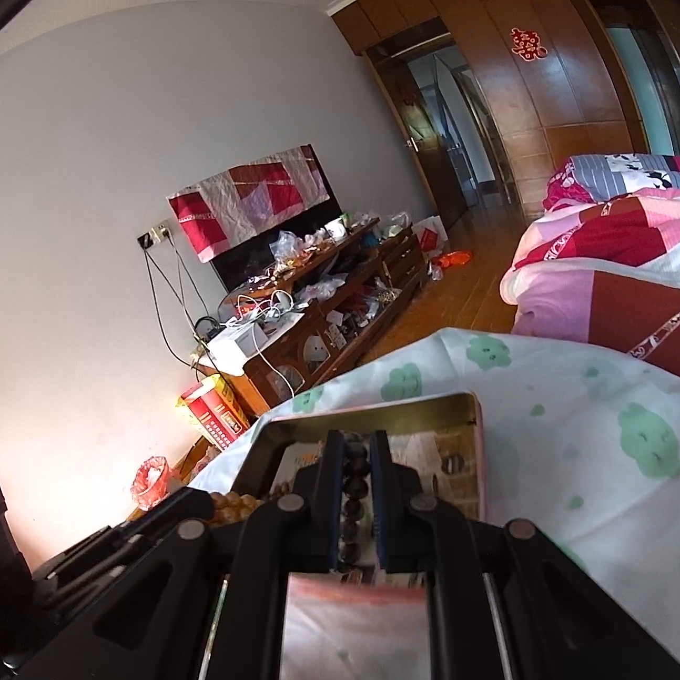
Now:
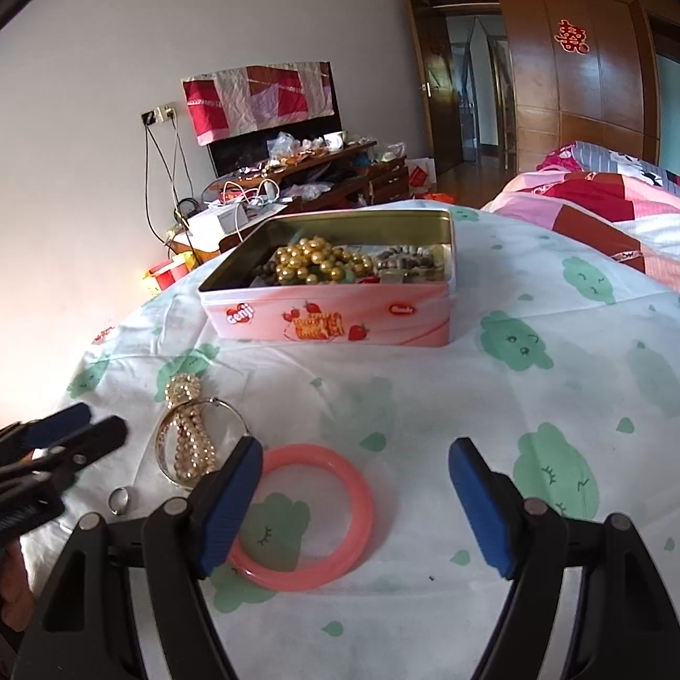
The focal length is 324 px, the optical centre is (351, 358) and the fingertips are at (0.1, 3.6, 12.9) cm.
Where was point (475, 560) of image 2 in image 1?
out of view
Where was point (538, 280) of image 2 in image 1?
[590, 461]
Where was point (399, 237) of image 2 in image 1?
[420, 421]
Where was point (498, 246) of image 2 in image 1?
[539, 409]
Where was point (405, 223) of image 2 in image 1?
[423, 406]
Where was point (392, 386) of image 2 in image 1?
[418, 659]
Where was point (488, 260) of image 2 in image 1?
[527, 436]
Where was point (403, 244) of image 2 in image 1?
[425, 431]
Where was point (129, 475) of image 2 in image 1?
out of view
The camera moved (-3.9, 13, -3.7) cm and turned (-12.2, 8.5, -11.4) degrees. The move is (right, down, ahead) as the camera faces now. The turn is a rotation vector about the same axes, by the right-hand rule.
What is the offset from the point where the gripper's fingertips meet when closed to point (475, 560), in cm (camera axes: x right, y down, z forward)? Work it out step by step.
Match in image 1: out of view, so can't triangulate
Estimated depth ≈ 11.1 cm
Right of the camera ≈ 5.3 cm
Down from the camera ≈ 8.6 cm
From the fingertips = (right, down, depth) - fingertips = (5.3, 8.6, 11.1) - (0.1, 3.6, 12.9) = (5.2, 5.0, -1.8) cm
Between the fingers? no
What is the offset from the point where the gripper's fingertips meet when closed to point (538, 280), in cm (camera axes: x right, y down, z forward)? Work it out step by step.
Match in image 1: (590, 461)
Lens distortion: too large to triangulate
Estimated depth ≈ 24.3 cm
Right of the camera ≈ 16.4 cm
Down from the camera ≈ -6.9 cm
From the fingertips = (right, down, depth) - fingertips = (16.4, -6.9, 24.3) - (0.1, 3.6, 12.9) = (16.3, -10.5, 11.4) cm
Between the fingers? no
